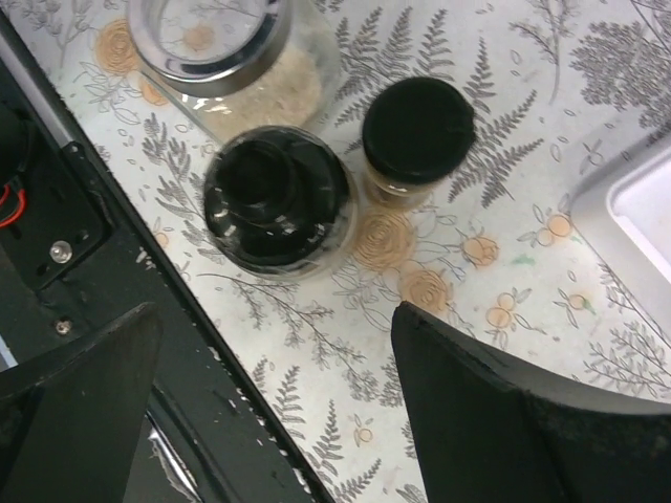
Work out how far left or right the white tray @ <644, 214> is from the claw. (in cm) right 20 centimeters
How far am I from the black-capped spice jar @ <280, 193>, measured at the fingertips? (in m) 0.04 meters
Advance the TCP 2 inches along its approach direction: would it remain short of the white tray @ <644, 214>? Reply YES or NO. YES
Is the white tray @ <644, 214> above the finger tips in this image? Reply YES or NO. YES
